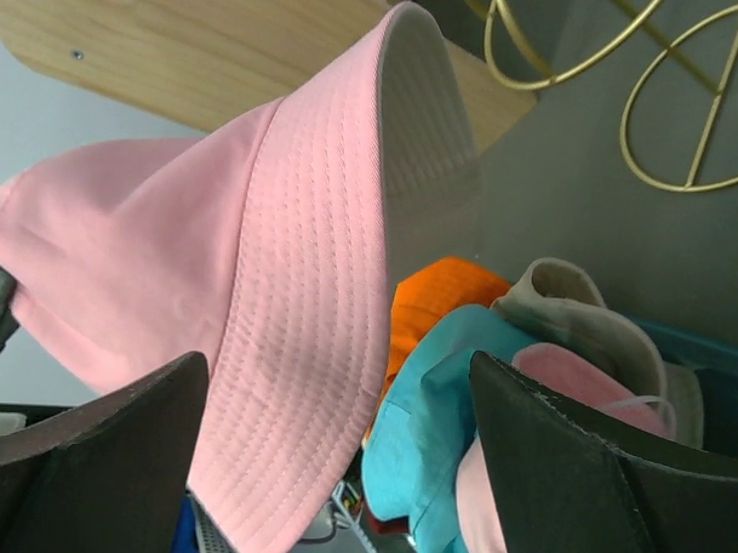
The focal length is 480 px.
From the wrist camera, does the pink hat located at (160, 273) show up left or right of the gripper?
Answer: Left for the pink hat located at (160, 273).
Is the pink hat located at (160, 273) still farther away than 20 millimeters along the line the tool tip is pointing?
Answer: yes
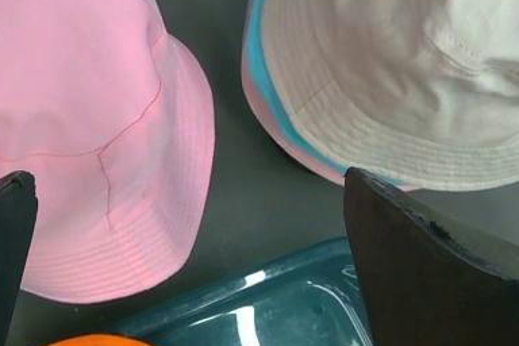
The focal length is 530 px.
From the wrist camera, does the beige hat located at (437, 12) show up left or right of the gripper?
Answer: Right for the beige hat located at (437, 12).
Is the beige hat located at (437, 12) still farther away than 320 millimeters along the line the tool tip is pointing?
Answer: no
